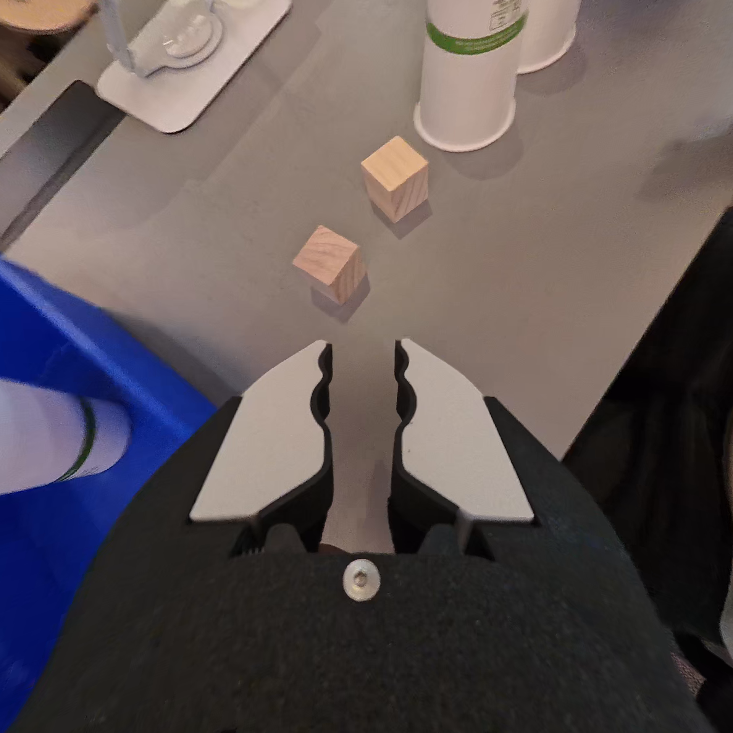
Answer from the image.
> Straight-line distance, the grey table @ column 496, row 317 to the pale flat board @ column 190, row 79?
Looks like 43.9 centimetres.
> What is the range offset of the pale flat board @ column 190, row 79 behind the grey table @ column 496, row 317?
11.0 centimetres more distance.
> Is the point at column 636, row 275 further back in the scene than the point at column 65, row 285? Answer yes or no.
No
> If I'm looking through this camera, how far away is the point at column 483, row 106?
Depth: 25.0 centimetres.
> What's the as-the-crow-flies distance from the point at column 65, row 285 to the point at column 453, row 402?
Approximately 42.7 centimetres.
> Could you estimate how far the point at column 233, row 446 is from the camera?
Estimated at 7.7 centimetres.
